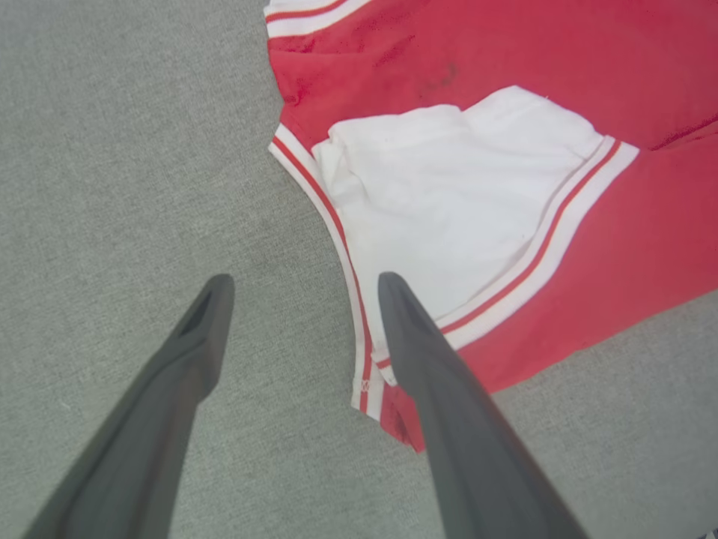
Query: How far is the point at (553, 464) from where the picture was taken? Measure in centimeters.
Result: 21.0 centimeters
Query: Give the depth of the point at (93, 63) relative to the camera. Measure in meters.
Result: 0.203 meters
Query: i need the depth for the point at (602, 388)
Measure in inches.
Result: 8.3 inches
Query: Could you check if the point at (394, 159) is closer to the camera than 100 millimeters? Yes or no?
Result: No
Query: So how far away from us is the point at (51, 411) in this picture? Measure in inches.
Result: 7.4 inches
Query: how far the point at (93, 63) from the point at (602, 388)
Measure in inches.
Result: 13.9 inches
